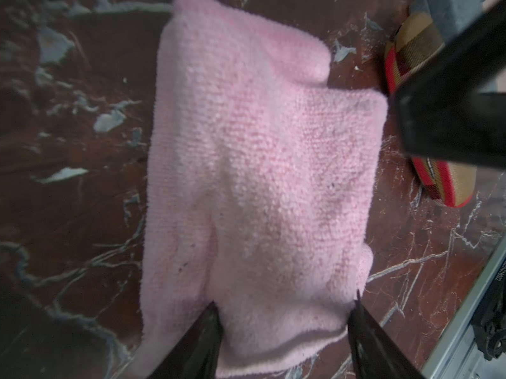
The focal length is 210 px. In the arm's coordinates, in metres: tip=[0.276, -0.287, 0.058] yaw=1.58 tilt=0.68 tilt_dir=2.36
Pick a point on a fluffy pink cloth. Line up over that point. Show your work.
Fluffy pink cloth: pixel (264, 151)
Going straight down, the gripper lands at: (284, 308)
Error right in the image ~ -0.016 m
Error up in the image ~ 0.063 m
Image right, in the arm's axes = (cos(yaw), sin(yaw)) = (cos(1.58), sin(1.58)) = (-0.009, 1.000)
Image up, in the arm's axes = (-sin(yaw), cos(yaw)) = (-1.000, -0.009)
Move = error right * image right + error up * image up = -0.016 * (-0.009, 1.000) + 0.063 * (-1.000, -0.009) = (-0.063, -0.017) m
Target = tip + move = (0.276, -0.287) + (-0.063, -0.017) = (0.213, -0.304) m
Length of the move = sqrt((-0.063)**2 + (-0.017)**2) = 0.065 m
Lined up before the move (within 0.02 m)? 0.065 >= 0.02, so no
